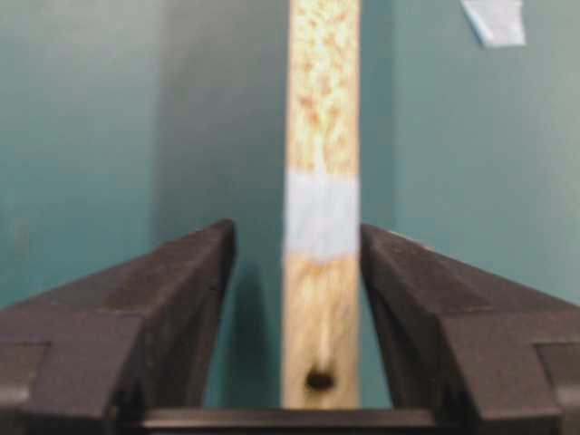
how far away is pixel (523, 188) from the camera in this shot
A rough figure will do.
It's roughly 20 cm from the lens.
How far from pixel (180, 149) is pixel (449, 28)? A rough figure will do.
11 cm or so.
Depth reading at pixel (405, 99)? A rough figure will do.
The camera is 21 cm from pixel (405, 99).
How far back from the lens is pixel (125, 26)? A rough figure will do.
I'd estimate 20 cm.
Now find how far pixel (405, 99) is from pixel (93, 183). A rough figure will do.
My estimate is 11 cm.
